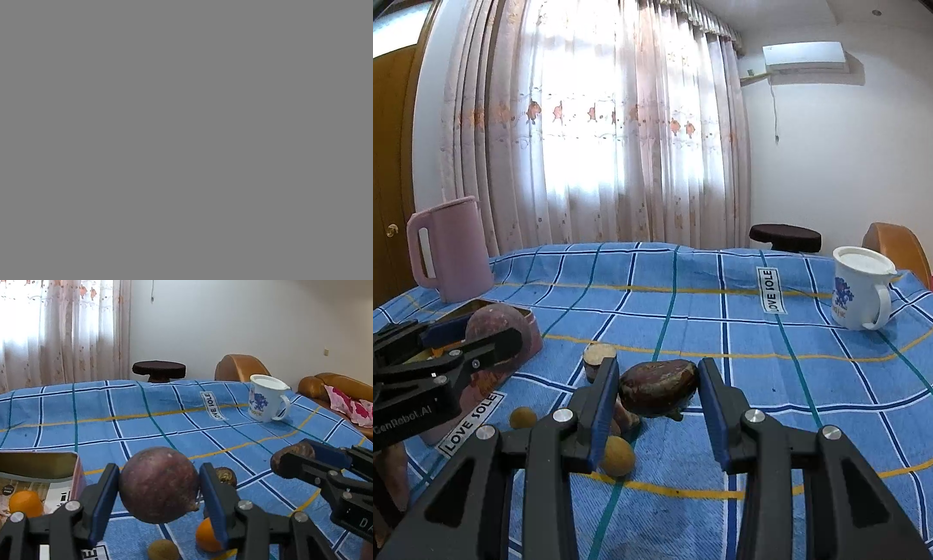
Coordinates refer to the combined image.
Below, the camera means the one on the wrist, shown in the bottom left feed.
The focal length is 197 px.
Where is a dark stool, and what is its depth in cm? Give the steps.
Location: (159, 368)
Edges: (132, 372), (185, 372)
Span in the image = 185 - 132 = 53 px
Actual span ~ 57.6 cm
Distance from the camera = focal length * actual span / span in the image = 197 * 57.6 / 53 = 214.1 cm
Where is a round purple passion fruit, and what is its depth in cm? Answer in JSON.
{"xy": [159, 483], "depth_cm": 9.7}
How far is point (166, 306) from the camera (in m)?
2.254
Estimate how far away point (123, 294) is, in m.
2.025
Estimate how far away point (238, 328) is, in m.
2.182
